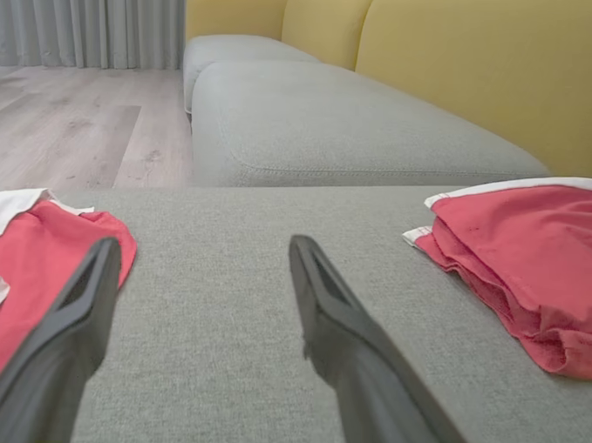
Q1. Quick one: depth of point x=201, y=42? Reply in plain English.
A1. Point x=201, y=42 has a depth from the camera of 2.156 m.

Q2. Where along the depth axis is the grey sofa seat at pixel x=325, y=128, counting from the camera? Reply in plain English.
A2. The z-distance from the camera to the grey sofa seat at pixel x=325, y=128 is 0.757 m.

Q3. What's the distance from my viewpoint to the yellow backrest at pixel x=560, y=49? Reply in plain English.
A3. Measured from the camera, the yellow backrest at pixel x=560, y=49 is 0.836 m away.

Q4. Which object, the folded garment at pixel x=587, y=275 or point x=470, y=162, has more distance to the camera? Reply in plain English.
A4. Of the folded garment at pixel x=587, y=275 and point x=470, y=162, the camera is farther from point x=470, y=162.

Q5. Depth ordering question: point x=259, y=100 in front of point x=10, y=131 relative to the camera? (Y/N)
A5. Y

